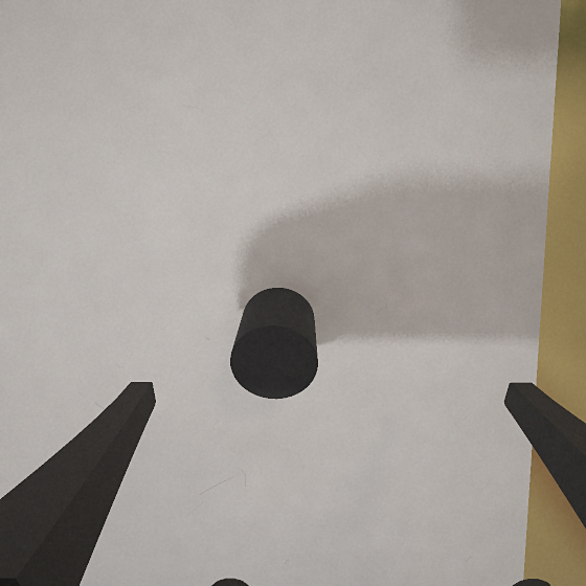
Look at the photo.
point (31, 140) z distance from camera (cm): 11.4
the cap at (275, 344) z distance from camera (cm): 11.0
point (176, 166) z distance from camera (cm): 11.7
